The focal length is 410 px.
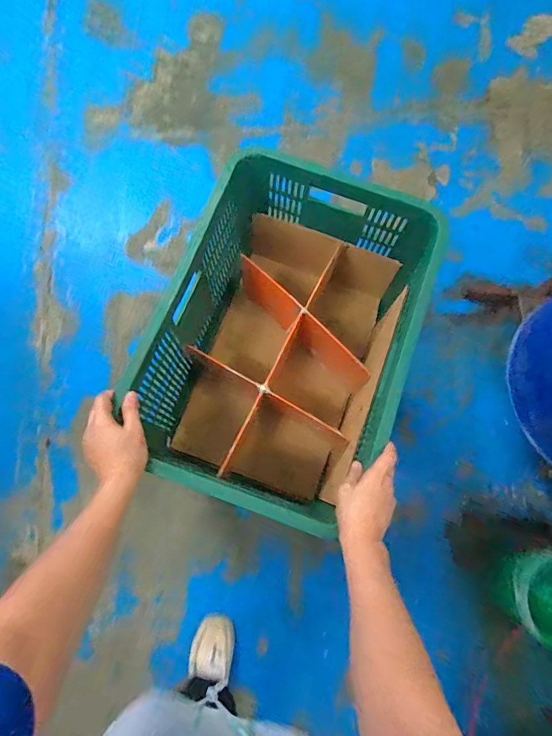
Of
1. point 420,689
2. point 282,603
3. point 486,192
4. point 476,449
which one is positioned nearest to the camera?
point 420,689

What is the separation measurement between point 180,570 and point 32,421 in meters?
0.57

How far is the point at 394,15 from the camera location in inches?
59.62

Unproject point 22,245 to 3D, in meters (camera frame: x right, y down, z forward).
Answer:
(-0.794, -0.384, 1.287)

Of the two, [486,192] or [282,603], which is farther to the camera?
[486,192]

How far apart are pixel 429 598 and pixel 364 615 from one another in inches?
38.48

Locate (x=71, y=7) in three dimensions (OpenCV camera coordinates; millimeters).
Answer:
(-744, -1310, 1495)

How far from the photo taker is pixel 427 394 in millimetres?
1260

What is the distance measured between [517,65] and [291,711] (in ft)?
6.92

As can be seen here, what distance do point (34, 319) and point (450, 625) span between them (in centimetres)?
147.9

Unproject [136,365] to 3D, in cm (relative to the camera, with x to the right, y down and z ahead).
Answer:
(-19.1, -0.3, 56.4)

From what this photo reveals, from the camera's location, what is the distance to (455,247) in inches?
52.27

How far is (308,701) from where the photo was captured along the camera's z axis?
934 millimetres

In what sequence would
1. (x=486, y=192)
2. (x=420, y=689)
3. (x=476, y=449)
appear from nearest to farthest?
(x=420, y=689) → (x=476, y=449) → (x=486, y=192)

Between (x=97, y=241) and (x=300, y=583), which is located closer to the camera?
(x=300, y=583)

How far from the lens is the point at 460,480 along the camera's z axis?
121.8 centimetres

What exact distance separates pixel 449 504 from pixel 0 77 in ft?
6.66

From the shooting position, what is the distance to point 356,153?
1.36 m

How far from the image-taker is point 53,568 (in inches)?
14.46

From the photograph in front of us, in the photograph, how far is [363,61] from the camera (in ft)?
4.79

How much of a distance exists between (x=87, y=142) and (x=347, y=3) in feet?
3.56

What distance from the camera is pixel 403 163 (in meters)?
1.40

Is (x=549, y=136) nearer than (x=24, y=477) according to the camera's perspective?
No
